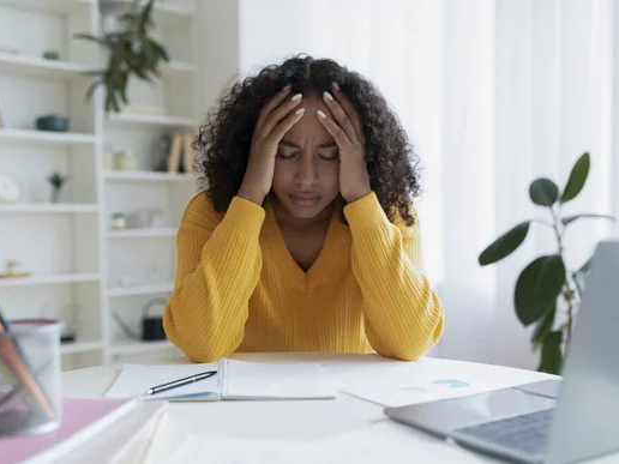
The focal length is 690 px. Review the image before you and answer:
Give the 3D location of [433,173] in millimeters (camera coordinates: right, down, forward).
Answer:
(520, -246, 2895)

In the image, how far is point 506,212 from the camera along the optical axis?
258 cm

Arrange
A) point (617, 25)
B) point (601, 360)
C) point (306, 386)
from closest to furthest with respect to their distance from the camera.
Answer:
point (601, 360), point (306, 386), point (617, 25)

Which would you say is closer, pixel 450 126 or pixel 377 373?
pixel 377 373

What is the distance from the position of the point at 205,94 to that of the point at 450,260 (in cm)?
157

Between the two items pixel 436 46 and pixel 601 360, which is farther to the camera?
pixel 436 46

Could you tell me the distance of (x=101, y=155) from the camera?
3.18 m

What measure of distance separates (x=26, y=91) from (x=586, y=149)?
245 centimetres

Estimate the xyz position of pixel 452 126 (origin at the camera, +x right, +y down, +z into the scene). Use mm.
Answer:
(570, -420, 2750)

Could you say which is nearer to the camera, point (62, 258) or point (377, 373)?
point (377, 373)

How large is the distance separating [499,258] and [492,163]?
0.74 meters

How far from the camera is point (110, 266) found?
3.49 m

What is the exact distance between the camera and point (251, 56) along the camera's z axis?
334 cm

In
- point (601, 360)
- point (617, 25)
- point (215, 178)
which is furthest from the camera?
point (617, 25)

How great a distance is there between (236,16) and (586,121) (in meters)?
1.75

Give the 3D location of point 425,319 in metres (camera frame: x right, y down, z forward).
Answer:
(0.22, 0.17, 1.34)

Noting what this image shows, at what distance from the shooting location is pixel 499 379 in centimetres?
109

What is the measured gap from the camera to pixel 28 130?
3.17 meters

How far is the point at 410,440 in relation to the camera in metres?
0.78

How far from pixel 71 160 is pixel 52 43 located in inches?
22.1

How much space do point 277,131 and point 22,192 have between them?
2.11m

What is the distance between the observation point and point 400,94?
9.99 feet

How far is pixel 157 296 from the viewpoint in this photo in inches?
142
